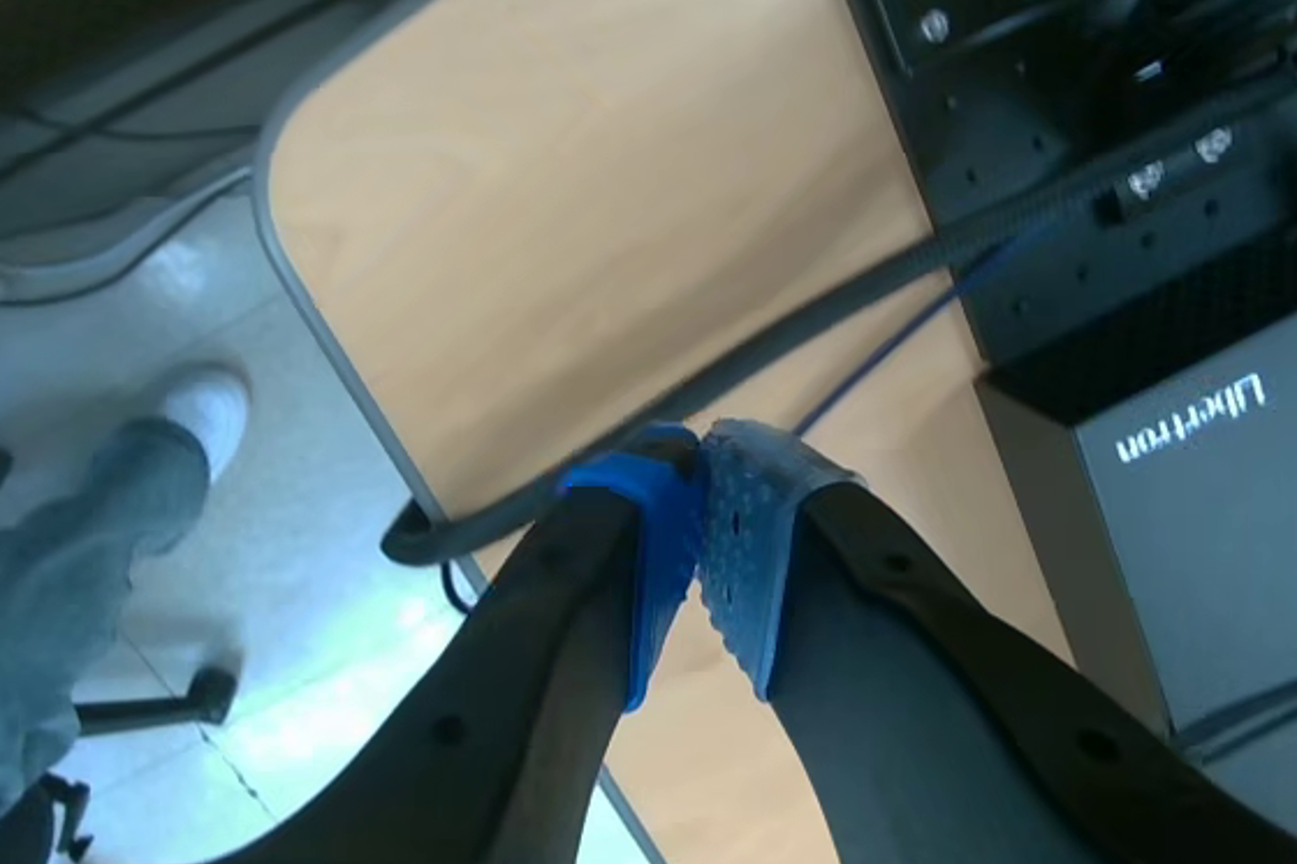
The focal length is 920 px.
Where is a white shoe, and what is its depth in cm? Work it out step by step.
Pixel: (204, 399)
Edge pixels: (184, 375), (238, 444)
Size in the image = √((238 - 184)² + (444 - 375)²) = 88 px
True size ≈ 10.0 cm
Distance from the camera = focal length · true size / size in the image = 920 · 10.0 / 88 = 104.5 cm
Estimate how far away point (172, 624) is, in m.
1.14
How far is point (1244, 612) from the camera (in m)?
0.35
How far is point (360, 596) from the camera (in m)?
1.16
